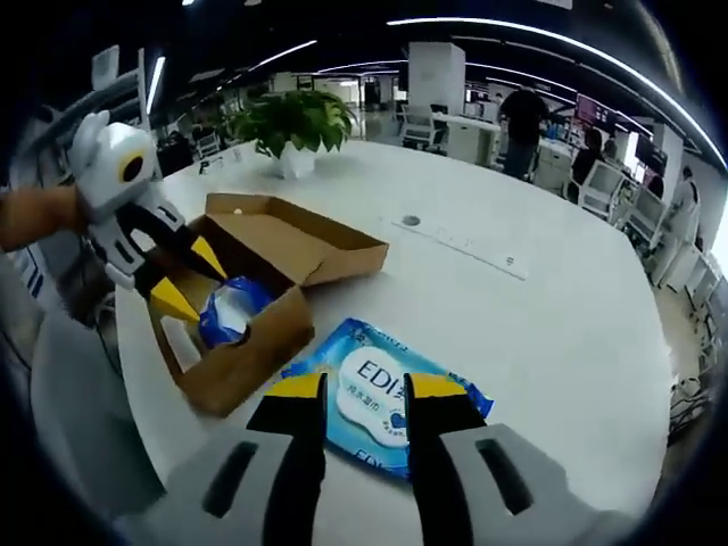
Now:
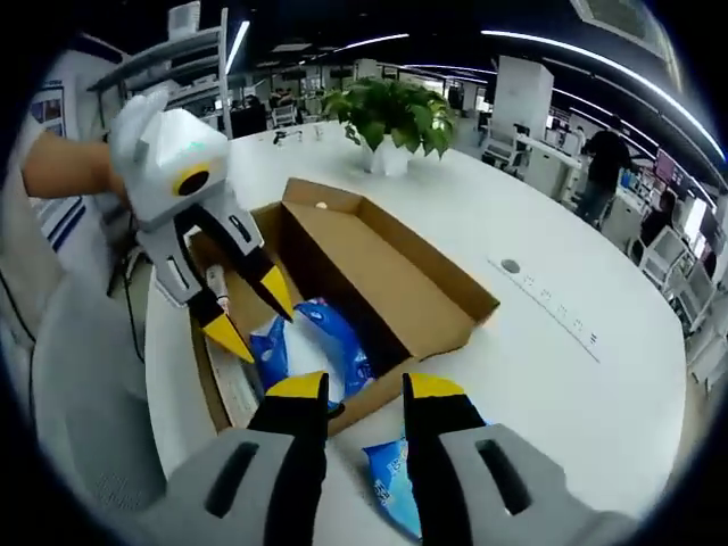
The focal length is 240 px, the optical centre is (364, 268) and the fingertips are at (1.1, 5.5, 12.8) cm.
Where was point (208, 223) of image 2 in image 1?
[143, 214]
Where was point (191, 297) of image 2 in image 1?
[137, 269]
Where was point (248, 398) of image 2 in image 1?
[193, 351]
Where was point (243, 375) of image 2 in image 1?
[189, 339]
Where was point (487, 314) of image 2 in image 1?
[377, 255]
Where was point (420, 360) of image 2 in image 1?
[304, 287]
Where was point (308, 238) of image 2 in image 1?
[226, 233]
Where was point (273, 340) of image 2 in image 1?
[210, 312]
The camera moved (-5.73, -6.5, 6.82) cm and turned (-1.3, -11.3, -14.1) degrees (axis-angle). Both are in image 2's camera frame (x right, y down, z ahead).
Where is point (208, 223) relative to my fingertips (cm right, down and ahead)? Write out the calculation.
Same point in image 1: (143, 214)
Lens distortion: too large to triangulate
Depth by eye ≈ 16.0 cm
Right of the camera ≈ -12.4 cm
Down from the camera ≈ -3.6 cm
From the fingertips = (right, down, depth) − fingertips = (-12.4, -3.6, 16.0) − (1.1, 5.5, 12.8) = (-13.5, -9.1, 3.2) cm
Between the fingers? no
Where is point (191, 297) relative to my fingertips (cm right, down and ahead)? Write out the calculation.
Same point in image 1: (137, 269)
Lens distortion: too large to triangulate
Depth by eye ≈ 13.7 cm
Right of the camera ≈ -12.2 cm
Down from the camera ≈ 2.1 cm
From the fingertips = (right, down, depth) − fingertips = (-12.2, 2.1, 13.7) − (1.1, 5.5, 12.8) = (-13.3, -3.4, 0.9) cm
Between the fingers? no
